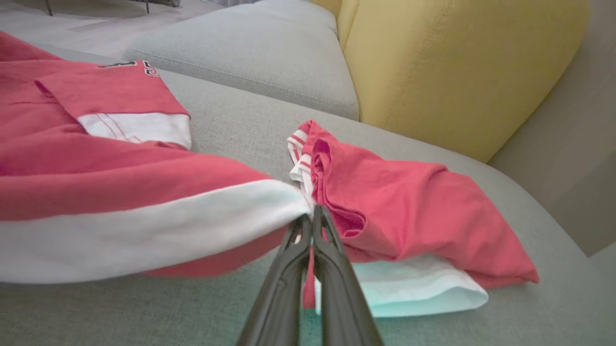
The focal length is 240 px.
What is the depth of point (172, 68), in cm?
47.9
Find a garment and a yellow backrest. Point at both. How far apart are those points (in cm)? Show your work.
Garment: pixel (411, 209), depth ≈ 17.2 cm
Yellow backrest: pixel (458, 61), depth ≈ 41.6 cm
Gap across the image ≈ 31.3 cm
Depth gap = 41.6 − 17.2 = 24.4 cm
Distance = √(gap across the image² + depth gap²) = √(31.3² + 24.4²) = 39.7 cm
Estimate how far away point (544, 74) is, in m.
0.41
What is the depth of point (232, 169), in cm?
9.8
